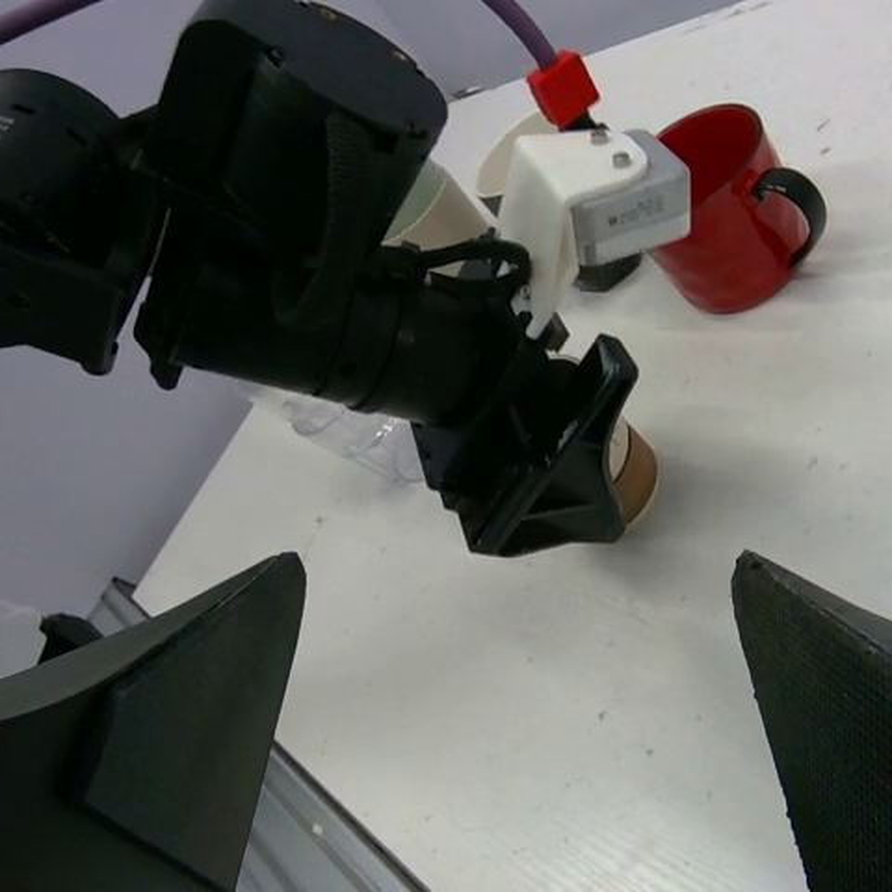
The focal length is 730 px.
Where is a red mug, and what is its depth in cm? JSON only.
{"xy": [729, 188], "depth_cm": 37.0}
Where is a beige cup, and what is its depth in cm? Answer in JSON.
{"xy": [636, 476], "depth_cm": 39.0}
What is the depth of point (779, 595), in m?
0.119
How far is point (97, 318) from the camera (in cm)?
19.5
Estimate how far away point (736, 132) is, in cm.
41.0
